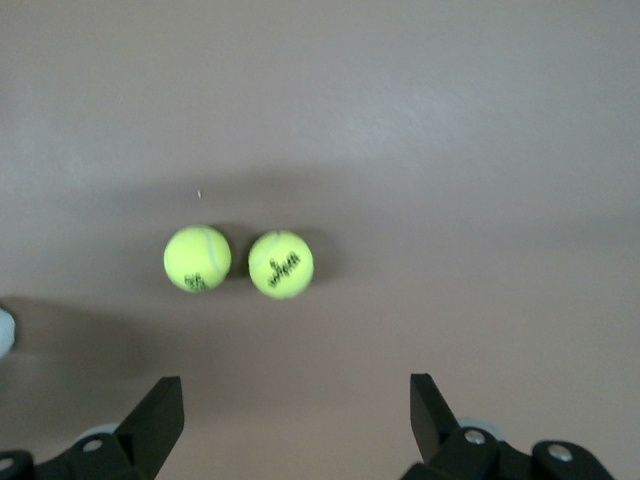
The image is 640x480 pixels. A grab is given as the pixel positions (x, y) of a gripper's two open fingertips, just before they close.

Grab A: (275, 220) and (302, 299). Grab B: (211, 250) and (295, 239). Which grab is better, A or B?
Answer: A

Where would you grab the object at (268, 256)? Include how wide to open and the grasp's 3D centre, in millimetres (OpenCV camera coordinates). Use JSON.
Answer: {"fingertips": [[243, 245], [319, 278]], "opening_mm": 87, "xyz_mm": [-43, 22, 408]}

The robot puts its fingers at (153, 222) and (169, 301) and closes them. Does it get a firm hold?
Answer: No

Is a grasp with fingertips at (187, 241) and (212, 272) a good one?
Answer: No

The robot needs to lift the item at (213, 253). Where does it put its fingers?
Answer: [[172, 224], [226, 288]]

